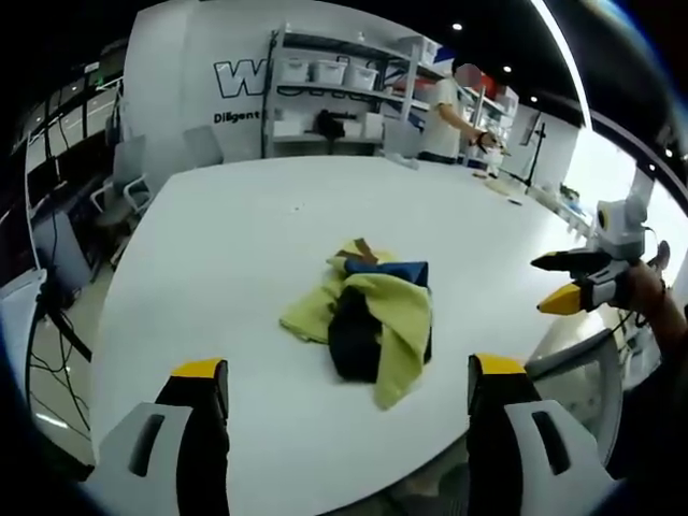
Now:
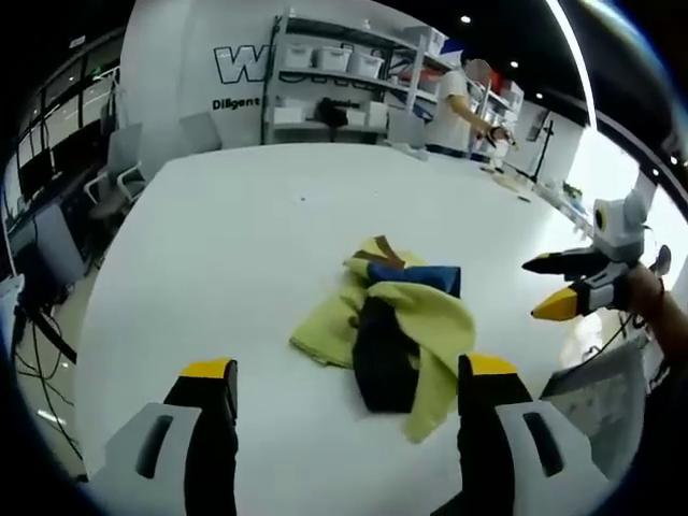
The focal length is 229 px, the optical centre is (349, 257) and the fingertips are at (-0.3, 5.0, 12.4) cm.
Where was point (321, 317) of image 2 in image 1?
[305, 303]
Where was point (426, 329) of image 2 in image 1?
[390, 312]
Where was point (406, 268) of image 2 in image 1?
[380, 264]
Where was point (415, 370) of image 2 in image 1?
[379, 344]
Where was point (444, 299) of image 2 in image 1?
[407, 287]
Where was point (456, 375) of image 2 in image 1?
[415, 350]
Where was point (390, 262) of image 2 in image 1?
[365, 259]
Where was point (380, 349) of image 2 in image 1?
[352, 329]
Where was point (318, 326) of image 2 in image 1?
[302, 310]
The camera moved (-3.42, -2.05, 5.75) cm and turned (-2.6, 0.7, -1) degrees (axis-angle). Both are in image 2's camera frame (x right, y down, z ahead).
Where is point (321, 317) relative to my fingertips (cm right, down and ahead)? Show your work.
In image 1: (305, 303)
Lens distortion: small
Corrected for the turn = (305, 303) rotated by (2.6, -0.7, 1) degrees = (302, 292)
Parallax in y = 292 - 317 = -25 px
Pixels from centre = 292 - 257 = 35 px
Depth = (focal length * move down - pixels from centre * move ahead) / parallax = (229 * (-2.05) - 35 * 5.75) / (-25) = (-469.45 - 201.25) / (-25) = -670.7 / (-25) = 26.8 cm
Right of the camera: about -3.3 cm
Down from the camera: about 7.2 cm
From the fingertips = (right, down, depth) - fingertips = (-3.3, 7.2, 26.8) - (-0.3, 5.0, 12.4) = (-3.0, 2.2, 14.4) cm
Would the fingertips close on that exact spot? no
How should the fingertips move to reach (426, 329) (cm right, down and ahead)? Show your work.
In image 1: (390, 312)
Lens distortion: too large to triangulate
Depth: about 22.2 cm
Right of the camera: about 8.1 cm
Down from the camera: about 7.5 cm
From the fingertips = (right, down, depth) - fingertips = (8.1, 7.5, 22.2) - (-0.3, 5.0, 12.4) = (8.4, 2.5, 9.8) cm
Would the fingertips close on that exact spot? no
